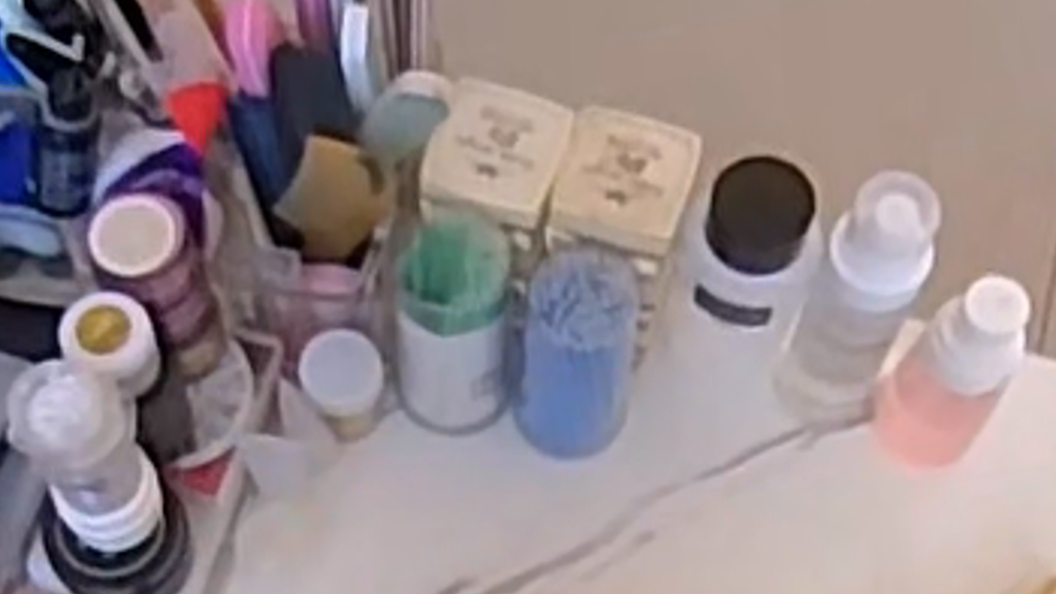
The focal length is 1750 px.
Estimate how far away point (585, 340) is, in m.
0.630
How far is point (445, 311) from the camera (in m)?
0.627
